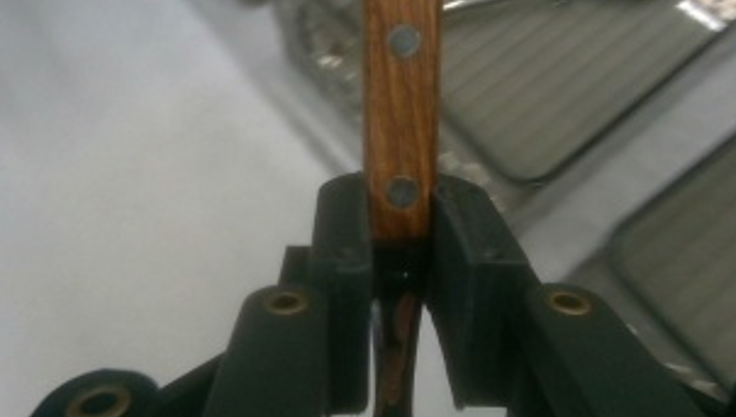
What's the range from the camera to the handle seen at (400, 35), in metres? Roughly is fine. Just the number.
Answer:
0.08
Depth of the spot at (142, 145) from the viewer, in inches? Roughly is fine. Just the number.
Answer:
10
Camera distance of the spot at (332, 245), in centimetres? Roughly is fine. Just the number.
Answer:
7
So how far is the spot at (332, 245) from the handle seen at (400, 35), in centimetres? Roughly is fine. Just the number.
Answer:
3
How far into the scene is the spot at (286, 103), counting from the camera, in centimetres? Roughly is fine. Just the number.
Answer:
26
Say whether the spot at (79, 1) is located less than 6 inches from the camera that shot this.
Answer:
no
